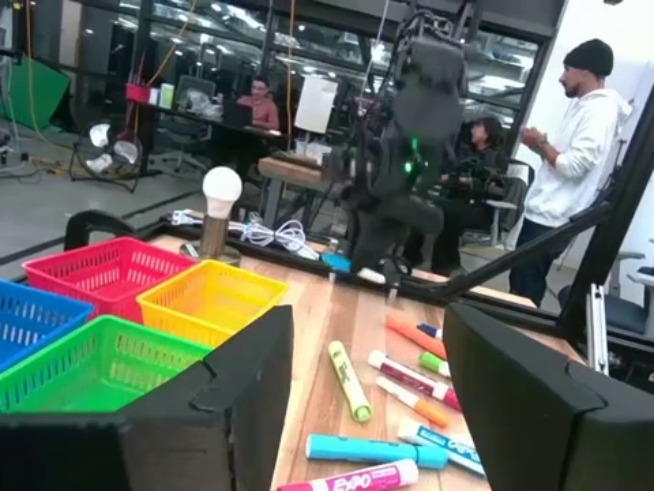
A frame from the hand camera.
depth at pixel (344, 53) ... 4.408 metres
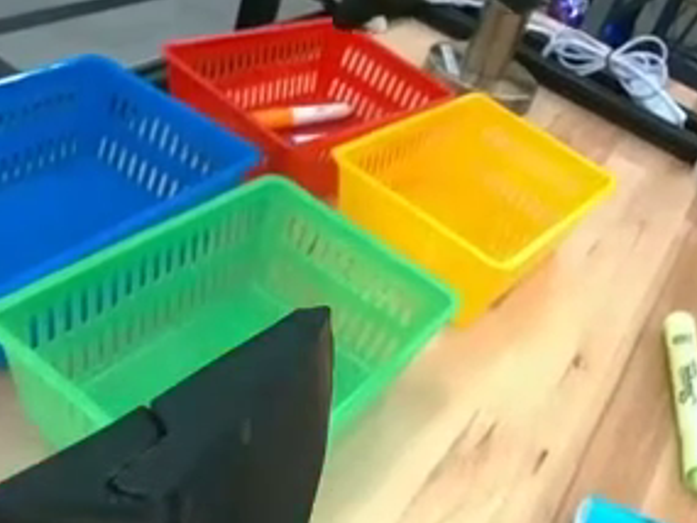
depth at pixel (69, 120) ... 0.426 metres
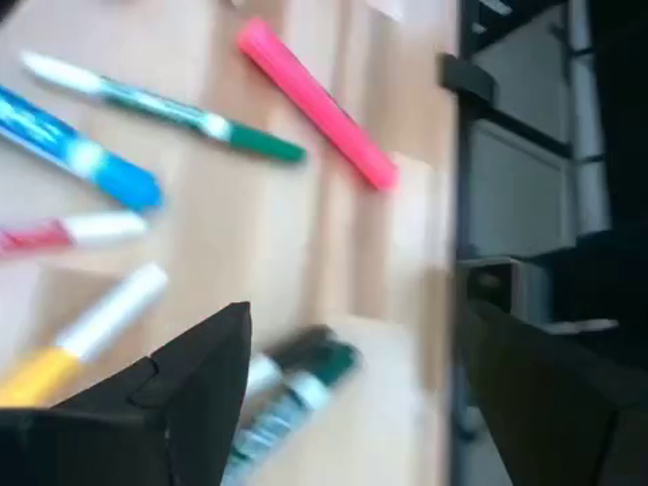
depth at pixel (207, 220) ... 0.220 metres
